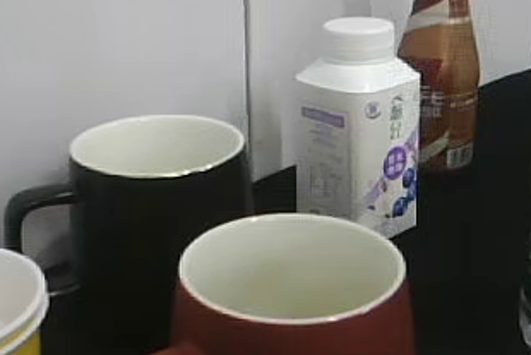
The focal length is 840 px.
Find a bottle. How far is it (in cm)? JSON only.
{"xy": [439, 38], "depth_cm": 55.6}
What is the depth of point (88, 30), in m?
0.451
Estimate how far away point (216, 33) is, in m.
0.520
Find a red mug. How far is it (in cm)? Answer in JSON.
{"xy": [290, 302], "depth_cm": 33.6}
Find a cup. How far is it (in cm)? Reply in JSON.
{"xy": [153, 179], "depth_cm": 37.1}
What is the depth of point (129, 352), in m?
0.390
